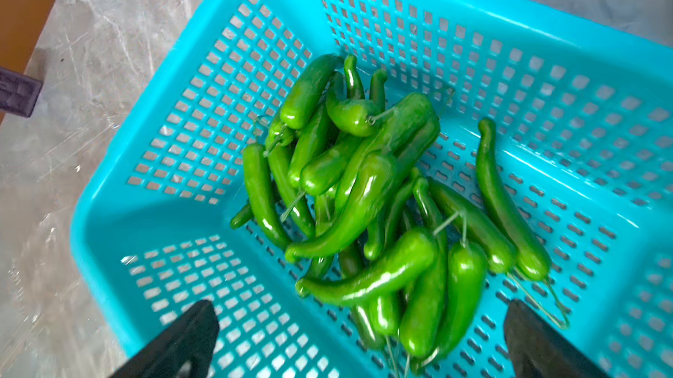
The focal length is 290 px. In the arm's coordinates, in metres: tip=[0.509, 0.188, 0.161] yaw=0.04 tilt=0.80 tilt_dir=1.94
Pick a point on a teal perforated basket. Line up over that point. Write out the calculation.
Teal perforated basket: at (152, 120)
Spot straight below the gripper: (404, 284)
Error right in the image ≈ -0.174 m
Error up in the image ≈ 0.100 m
Image right, in the arm's axes = (cos(yaw), sin(yaw)) = (cos(0.04), sin(0.04)) = (0.999, 0.040)
Image up, in the arm's axes = (-sin(yaw), cos(yaw)) = (-0.040, 0.999)
Move = error right × image right + error up × image up = -0.174 × (0.999, 0.040) + 0.100 × (-0.040, 0.999) = (-0.178, 0.093) m
Goal = tip + move = (0.509, 0.188) + (-0.178, 0.093) = (0.331, 0.281) m
Length of the move = √((-0.178)² + 0.093²) = 0.201 m
Lined up already (within 0.02 m)? 0.201 ≥ 0.02, so no
